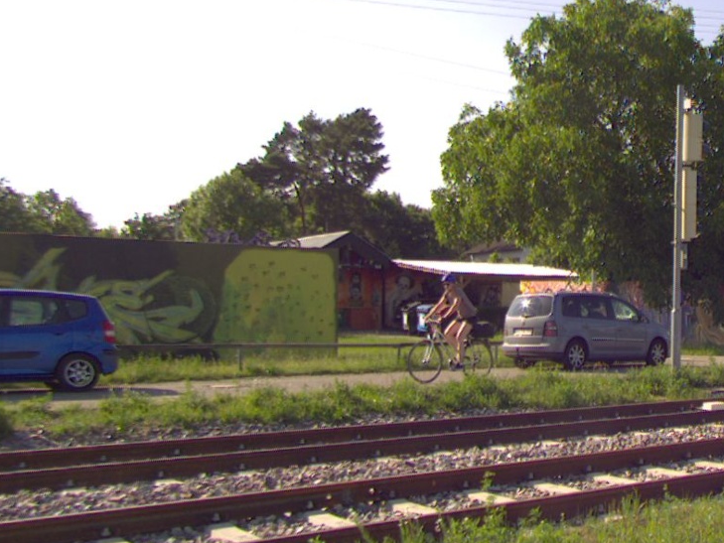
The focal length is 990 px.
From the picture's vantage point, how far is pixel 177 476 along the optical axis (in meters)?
8.22

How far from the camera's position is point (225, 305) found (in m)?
27.4

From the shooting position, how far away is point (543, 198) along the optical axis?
107ft

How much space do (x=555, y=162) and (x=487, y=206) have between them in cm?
346

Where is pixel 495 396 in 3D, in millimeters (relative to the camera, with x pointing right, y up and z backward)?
(1719, -1558, -12712)

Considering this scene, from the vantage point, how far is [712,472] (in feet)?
26.0

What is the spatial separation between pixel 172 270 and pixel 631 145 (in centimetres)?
1736

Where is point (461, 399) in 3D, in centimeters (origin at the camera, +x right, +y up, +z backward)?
(125, -155, -1243)

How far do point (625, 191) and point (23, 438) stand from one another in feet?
89.7

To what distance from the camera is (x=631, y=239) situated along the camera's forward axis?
3298 centimetres

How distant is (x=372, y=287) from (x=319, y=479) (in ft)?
150

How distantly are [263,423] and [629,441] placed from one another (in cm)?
396

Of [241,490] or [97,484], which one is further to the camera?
[97,484]

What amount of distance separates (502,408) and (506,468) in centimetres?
492

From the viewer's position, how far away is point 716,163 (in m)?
33.5

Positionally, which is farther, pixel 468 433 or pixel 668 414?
pixel 668 414

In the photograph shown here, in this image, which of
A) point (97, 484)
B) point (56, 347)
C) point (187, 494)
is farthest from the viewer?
point (56, 347)

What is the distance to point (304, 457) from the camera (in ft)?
28.9

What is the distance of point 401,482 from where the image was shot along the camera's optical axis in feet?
23.8

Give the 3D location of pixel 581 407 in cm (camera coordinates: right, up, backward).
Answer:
(296, -178, -1313)

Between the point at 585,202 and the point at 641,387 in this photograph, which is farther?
the point at 585,202

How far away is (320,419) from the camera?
11.4m

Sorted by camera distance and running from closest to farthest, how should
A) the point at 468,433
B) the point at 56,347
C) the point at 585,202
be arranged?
the point at 468,433, the point at 56,347, the point at 585,202
